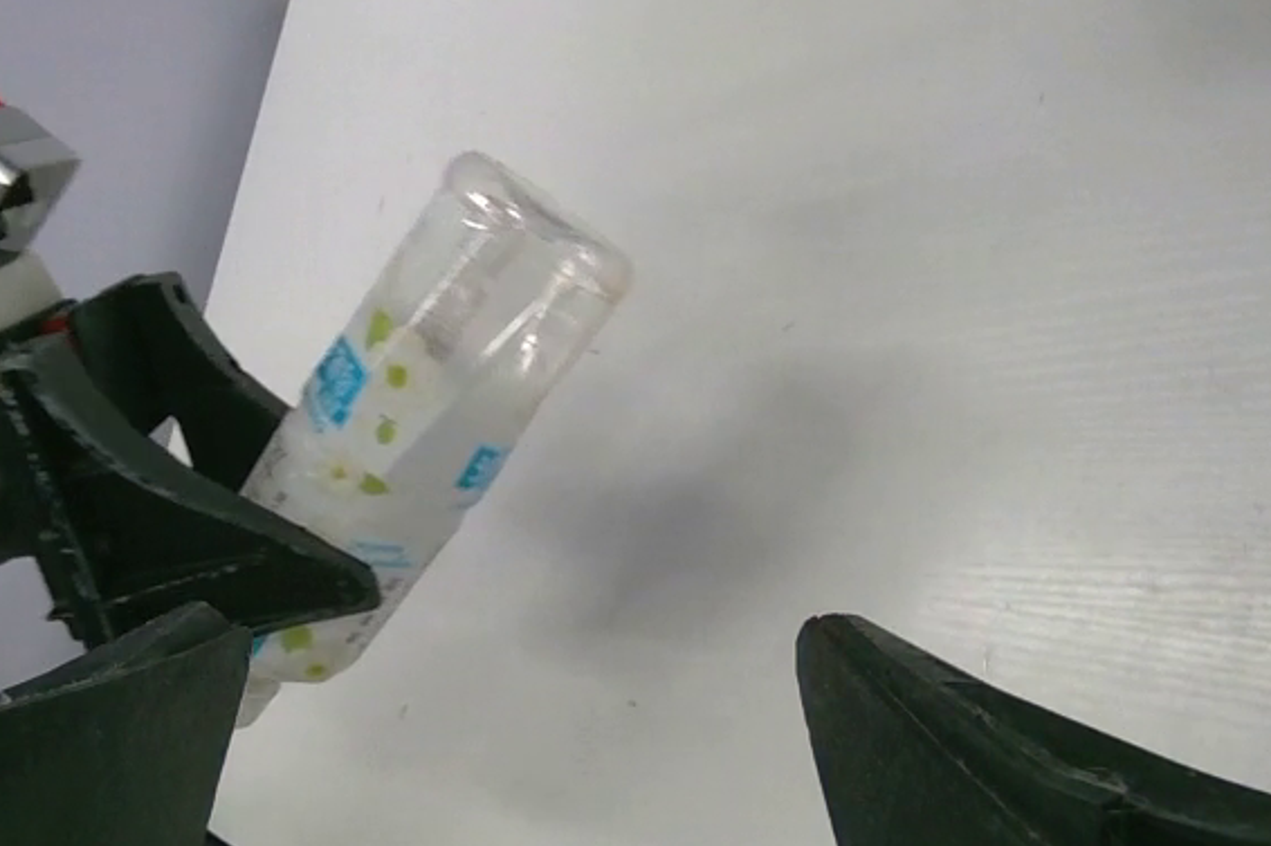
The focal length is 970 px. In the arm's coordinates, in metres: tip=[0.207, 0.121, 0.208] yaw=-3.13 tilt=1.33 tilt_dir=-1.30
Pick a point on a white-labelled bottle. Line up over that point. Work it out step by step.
White-labelled bottle: pixel (504, 281)
Where the gripper would land: (1038, 726)
Gap right in the picture ~ -0.067 m
Gap up in the picture ~ 0.114 m
Picture right, in the arm's axes = (cos(yaw), sin(yaw)) = (cos(-3.13), sin(-3.13)) = (-1.000, -0.012)
Picture up, in the arm's axes = (-sin(yaw), cos(yaw)) = (0.012, -1.000)
Move = gap right * picture right + gap up * picture up = -0.067 * (-1.000, -0.012) + 0.114 * (0.012, -1.000) = (0.068, -0.113) m
New position = tip + move = (0.207, 0.121) + (0.068, -0.113) = (0.275, 0.008) m
Distance to move = sqrt(0.068**2 + (-0.113)**2) = 0.132 m
Already lined up (within 0.02 m)? 0.132 >= 0.02, so no
